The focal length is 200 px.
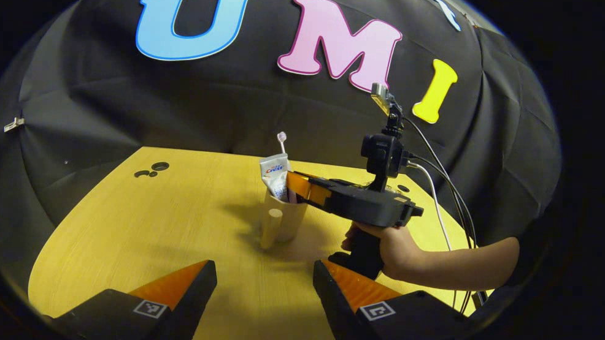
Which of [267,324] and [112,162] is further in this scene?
[112,162]

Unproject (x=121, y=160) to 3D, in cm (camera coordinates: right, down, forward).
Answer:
(-60.6, -4.7, 45.8)

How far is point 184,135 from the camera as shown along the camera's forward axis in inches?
20.35

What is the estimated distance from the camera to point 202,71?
40.2 cm

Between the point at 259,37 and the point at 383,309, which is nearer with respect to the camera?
the point at 383,309

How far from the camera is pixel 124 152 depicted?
1.493 ft

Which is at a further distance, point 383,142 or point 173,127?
point 173,127

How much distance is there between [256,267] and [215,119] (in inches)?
17.97

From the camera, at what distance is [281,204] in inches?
11.41

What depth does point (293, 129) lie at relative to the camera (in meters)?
0.581

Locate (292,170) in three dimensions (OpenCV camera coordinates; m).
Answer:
(-0.029, 0.000, 0.598)

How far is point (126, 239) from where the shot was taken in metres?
0.212

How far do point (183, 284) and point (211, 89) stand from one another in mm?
515

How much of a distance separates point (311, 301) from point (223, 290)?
0.131 metres

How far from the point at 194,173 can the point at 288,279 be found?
0.373m

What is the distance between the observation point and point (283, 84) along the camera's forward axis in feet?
1.580

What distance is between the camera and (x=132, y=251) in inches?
7.83

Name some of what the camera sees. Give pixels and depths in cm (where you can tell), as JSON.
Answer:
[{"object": "counter", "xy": [170, 228], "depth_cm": 27.6}, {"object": "cup", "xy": [281, 217]}]
